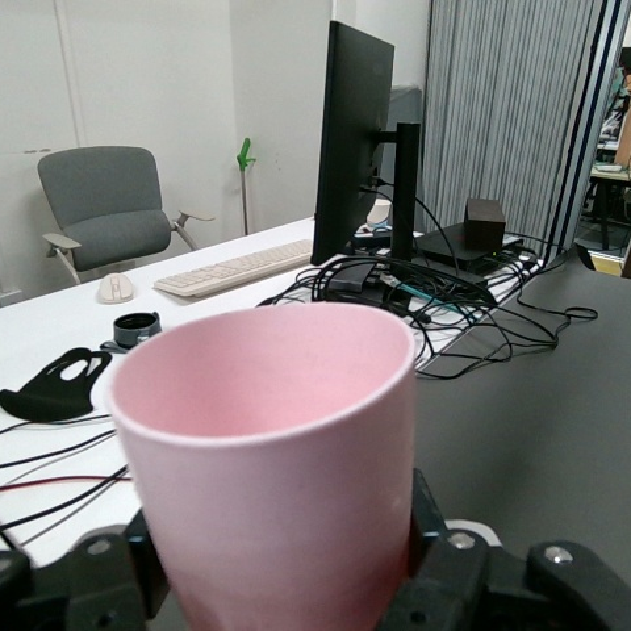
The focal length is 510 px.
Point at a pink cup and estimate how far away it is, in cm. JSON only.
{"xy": [266, 447], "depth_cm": 8.1}
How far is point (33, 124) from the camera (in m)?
1.861
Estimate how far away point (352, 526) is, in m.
0.094
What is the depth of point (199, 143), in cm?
243.8
